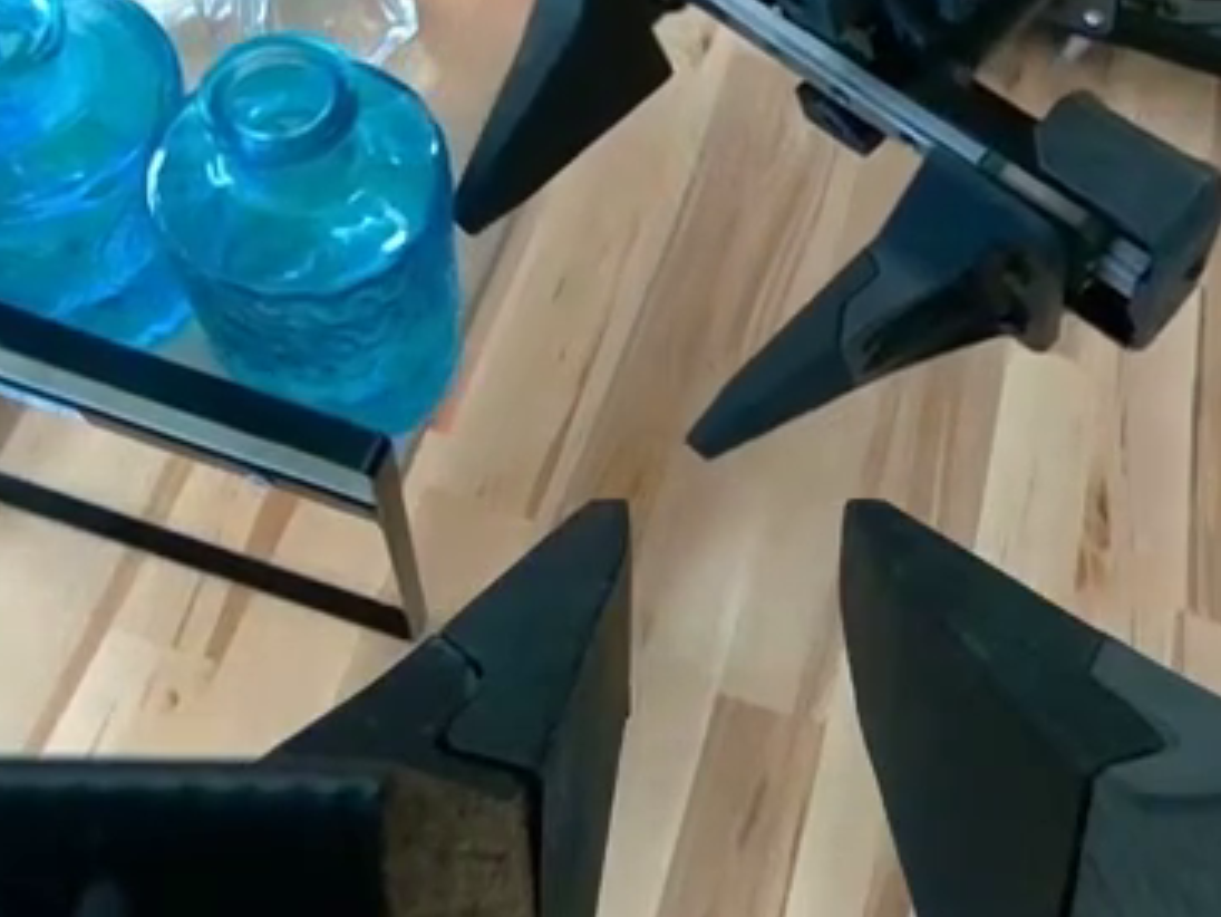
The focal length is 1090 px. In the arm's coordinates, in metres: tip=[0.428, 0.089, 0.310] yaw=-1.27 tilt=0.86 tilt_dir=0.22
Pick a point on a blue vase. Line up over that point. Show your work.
Blue vase: pixel (299, 172)
Where the gripper would land: (598, 841)
Offset right in the picture ≈ -0.073 m
Offset up in the picture ≈ 0.097 m
Picture right, in the arm's axes = (cos(yaw), sin(yaw)) = (cos(-1.27), sin(-1.27)) = (0.296, -0.955)
Picture up, in the arm's axes = (-sin(yaw), cos(yaw)) = (0.955, 0.296)
Move = offset right × picture right + offset up × picture up = -0.073 × (0.296, -0.955) + 0.097 × (0.955, 0.296) = (0.071, 0.098) m
New position = tip + move = (0.428, 0.089) + (0.071, 0.098) = (0.499, 0.187) m
Distance to move = √(0.071² + 0.098²) = 0.121 m
Lined up before moving (within 0.02 m)? 0.121 ≥ 0.02, so no
